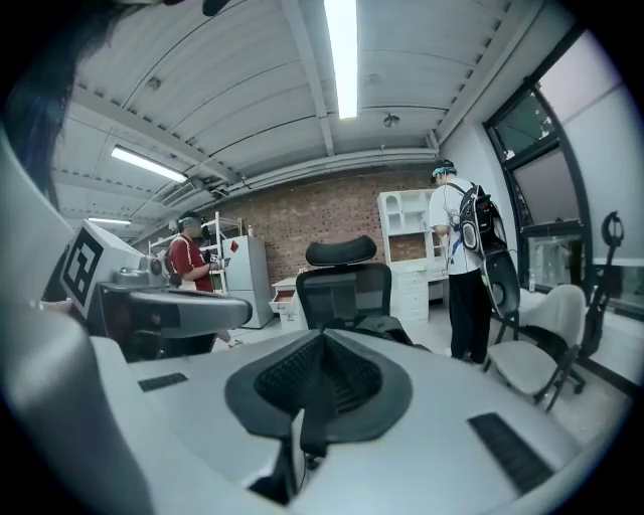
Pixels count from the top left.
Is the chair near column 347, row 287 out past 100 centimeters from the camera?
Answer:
No.
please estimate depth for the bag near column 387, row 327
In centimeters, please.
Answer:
48.9 centimeters.
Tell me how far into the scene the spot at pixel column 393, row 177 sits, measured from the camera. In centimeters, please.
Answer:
226.0 centimeters.
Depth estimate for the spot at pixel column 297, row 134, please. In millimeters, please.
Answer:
1827 millimeters.
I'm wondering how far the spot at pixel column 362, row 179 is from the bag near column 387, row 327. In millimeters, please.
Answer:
2450 millimeters.
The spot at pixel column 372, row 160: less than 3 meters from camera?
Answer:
Yes.
